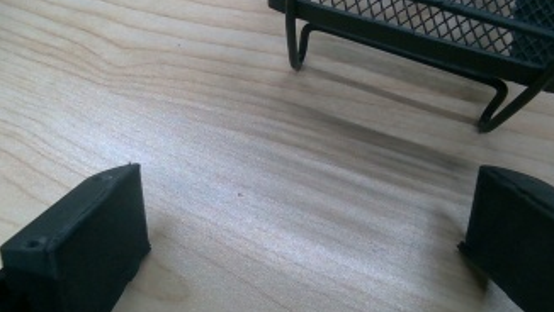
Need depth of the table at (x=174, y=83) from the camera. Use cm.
It's 12.4 cm away.
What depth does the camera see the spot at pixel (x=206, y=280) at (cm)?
Estimated at 9.4 cm.
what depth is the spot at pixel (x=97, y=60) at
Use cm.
Roughly 12.9 cm.
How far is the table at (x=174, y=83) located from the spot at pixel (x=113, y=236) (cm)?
Estimated: 6.5 cm.
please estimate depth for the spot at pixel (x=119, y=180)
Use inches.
It's 3.1 in away.
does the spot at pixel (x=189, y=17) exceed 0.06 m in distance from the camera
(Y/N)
Y
